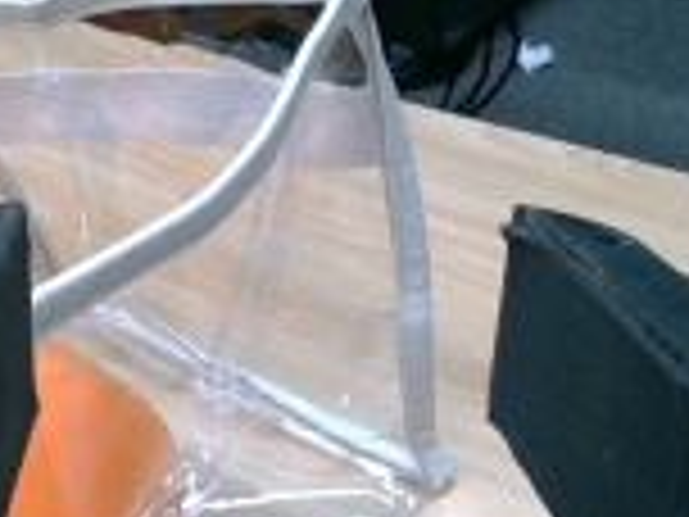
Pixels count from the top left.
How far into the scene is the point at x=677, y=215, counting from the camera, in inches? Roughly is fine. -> I'd estimate 19 inches.
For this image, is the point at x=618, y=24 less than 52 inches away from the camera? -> No.
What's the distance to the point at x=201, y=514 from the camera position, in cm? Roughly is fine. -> It's about 37 centimeters away.
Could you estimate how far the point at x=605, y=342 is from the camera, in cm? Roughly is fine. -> Estimated at 9 centimeters.
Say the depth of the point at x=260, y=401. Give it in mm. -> Roughly 410 millimeters from the viewpoint.
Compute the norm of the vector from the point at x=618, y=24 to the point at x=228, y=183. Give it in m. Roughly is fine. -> Just about 1.80 meters.
